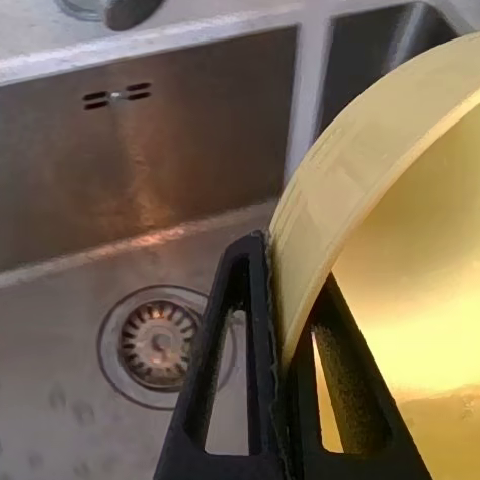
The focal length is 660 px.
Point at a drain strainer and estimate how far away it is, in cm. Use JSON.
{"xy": [155, 316], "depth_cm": 55.0}
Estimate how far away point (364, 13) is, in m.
0.468
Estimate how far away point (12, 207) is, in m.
0.492
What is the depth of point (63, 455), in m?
0.495
